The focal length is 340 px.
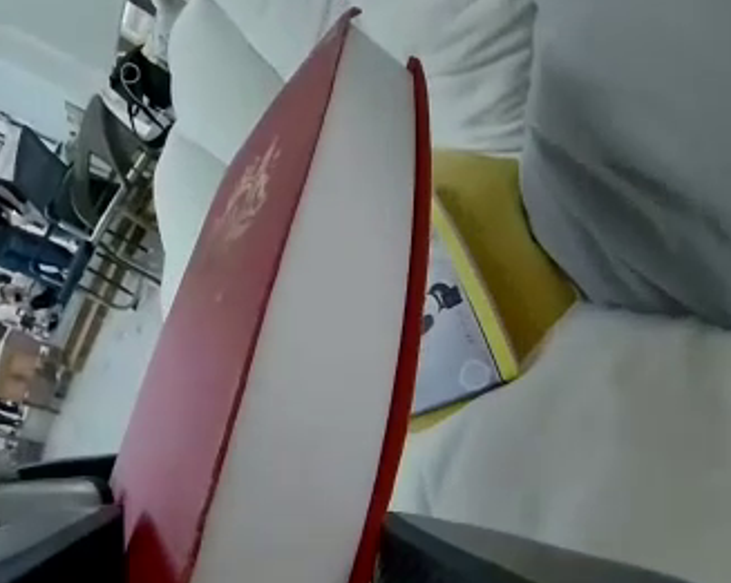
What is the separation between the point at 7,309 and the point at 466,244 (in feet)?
14.25

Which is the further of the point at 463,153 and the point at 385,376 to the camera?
the point at 463,153

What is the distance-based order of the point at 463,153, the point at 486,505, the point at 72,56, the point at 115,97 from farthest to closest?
the point at 72,56 → the point at 115,97 → the point at 463,153 → the point at 486,505

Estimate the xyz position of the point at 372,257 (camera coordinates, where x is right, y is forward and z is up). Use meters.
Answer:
(0.002, 0.083, 0.008)

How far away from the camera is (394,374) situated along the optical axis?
0.256 ft

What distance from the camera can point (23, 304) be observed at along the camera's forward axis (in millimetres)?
2480

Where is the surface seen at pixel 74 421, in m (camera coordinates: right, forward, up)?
(-1.971, 1.651, -0.885)

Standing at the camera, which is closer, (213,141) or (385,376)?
(385,376)

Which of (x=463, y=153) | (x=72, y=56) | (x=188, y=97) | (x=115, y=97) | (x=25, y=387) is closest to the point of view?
(x=463, y=153)

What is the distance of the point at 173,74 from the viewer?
0.44 m

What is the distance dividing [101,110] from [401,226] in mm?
1306

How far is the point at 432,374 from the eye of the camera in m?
0.26

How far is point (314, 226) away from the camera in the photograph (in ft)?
0.25

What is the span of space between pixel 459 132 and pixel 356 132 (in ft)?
0.83

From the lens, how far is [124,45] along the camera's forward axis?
1176 mm

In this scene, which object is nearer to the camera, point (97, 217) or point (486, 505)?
point (486, 505)

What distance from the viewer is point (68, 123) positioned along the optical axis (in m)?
1.86

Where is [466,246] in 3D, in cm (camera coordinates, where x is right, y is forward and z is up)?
(8.1, 28.8, 3.6)

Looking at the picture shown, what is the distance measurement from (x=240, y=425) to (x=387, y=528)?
0.145ft

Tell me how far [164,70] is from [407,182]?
1.35 meters

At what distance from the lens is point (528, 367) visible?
23.4 cm

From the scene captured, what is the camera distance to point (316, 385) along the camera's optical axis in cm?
6.7

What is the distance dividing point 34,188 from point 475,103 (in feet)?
6.16
